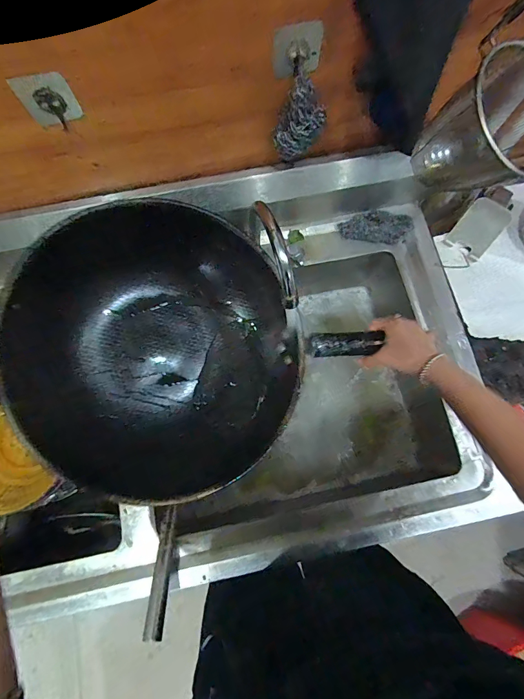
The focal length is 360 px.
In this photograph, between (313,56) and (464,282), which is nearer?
(313,56)

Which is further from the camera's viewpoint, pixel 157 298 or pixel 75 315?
pixel 157 298

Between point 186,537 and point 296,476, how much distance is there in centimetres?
26.5

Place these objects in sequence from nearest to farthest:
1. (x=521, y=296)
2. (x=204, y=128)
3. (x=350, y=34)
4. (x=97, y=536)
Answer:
1. (x=350, y=34)
2. (x=204, y=128)
3. (x=97, y=536)
4. (x=521, y=296)

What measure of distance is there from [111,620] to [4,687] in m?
1.18

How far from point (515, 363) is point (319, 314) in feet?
1.22

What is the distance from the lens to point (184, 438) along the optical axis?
1.642 feet

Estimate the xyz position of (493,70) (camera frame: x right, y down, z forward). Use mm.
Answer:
(296, -357, 459)

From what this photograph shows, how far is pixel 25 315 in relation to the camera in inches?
15.61

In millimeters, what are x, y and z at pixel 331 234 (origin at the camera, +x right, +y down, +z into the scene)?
(127, -210, 657)

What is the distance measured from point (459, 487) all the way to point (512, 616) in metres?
0.93

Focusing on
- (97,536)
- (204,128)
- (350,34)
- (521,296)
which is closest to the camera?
(350,34)

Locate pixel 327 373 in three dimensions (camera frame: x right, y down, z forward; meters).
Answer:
(0.138, 0.050, 0.760)

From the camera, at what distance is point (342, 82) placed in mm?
440

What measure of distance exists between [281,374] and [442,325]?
306 mm

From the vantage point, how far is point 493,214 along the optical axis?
1.972ft

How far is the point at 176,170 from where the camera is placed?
1.754ft

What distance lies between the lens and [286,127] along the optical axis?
0.46m

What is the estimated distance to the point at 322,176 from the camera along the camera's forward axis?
0.62 m

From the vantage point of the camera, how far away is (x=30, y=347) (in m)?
0.41

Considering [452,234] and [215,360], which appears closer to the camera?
[215,360]

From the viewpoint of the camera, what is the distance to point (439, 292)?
2.083 feet

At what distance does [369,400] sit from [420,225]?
1.152ft
